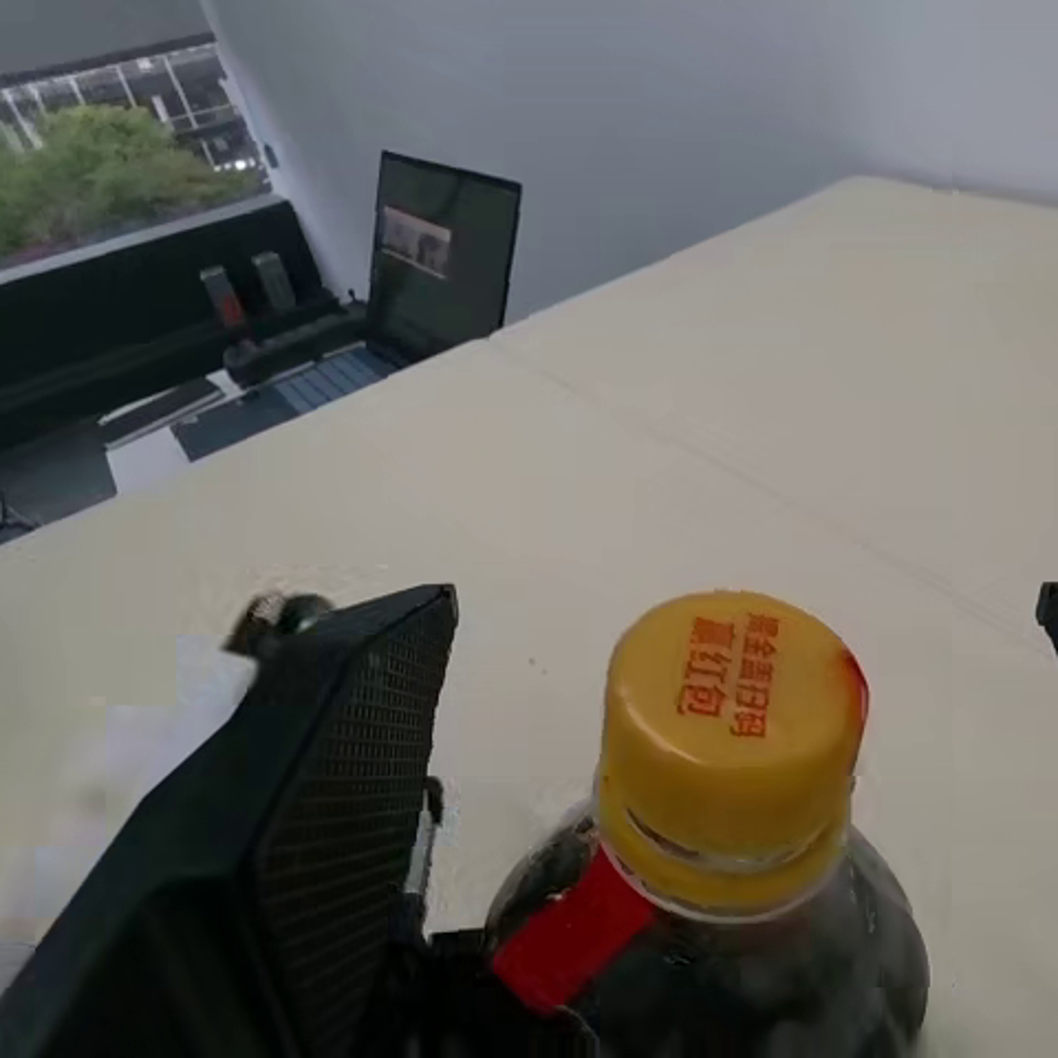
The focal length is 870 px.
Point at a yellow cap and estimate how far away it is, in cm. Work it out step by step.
Location: (737, 695)
Endpoints: (718, 906), (745, 594)
Size in the image = √((745 - 718)² + (906 - 594)²) = 313 px
Actual size ≈ 3.2 cm
Distance = focal length × actual size / size in the image = 870 × 3.2 / 313 = 8.9 cm
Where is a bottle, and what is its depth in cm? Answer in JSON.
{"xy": [710, 849], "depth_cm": 8.2}
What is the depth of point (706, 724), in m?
0.08
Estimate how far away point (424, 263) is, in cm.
93.6
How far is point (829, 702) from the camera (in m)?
0.08
